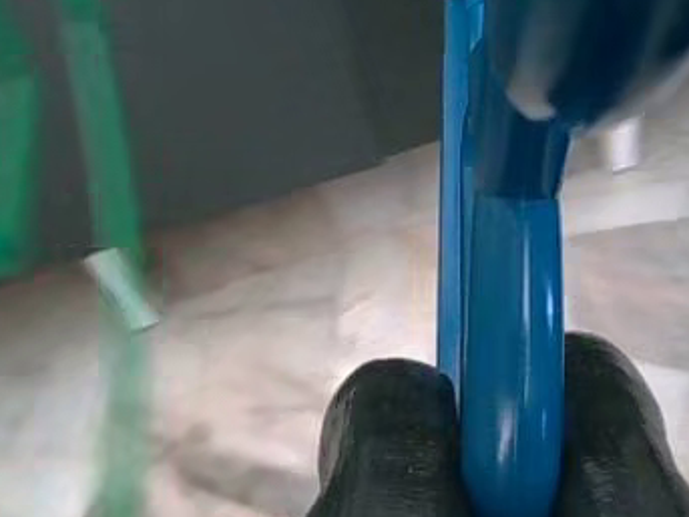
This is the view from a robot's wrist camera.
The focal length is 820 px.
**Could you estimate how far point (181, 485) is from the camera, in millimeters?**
992 mm.

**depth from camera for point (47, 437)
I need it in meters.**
1.096 m.

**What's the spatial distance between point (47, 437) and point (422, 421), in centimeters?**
111.6 cm.

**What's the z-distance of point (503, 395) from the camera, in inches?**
2.8 in.

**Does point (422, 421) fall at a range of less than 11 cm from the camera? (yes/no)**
Yes.

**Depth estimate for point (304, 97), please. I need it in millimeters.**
900 mm.

